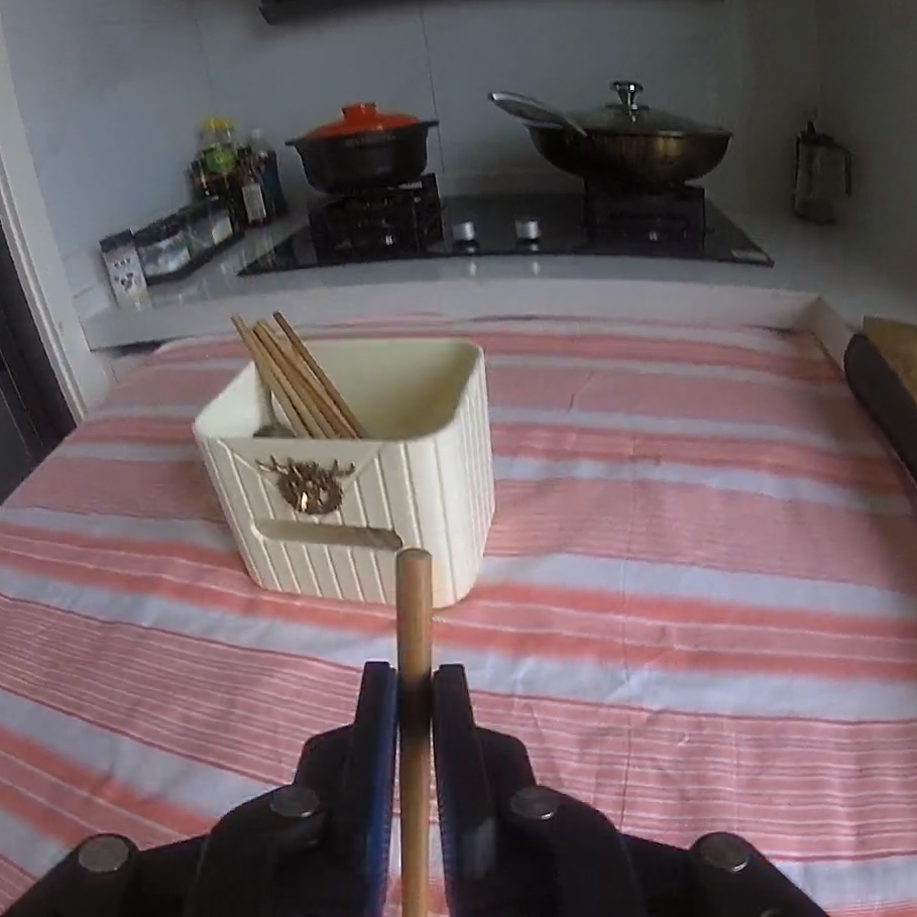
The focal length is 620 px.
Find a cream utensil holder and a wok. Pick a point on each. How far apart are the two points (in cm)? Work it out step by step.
Cream utensil holder: pixel (322, 516), depth: about 35.5 cm
Wok: pixel (619, 147), depth: about 69.1 cm
Gap across the image: about 59.4 cm
Depth gap = 69.1 - 35.5 = 33.6 cm
Distance = sqrt(gap across the image^2 + depth gap^2) = sqrt(59.4^2 + 33.6^2) = 68.2 cm
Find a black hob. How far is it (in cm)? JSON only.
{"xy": [395, 224], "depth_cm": 90.1}
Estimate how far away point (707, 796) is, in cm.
25.8
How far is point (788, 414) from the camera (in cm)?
49.4
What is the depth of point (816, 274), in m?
0.636
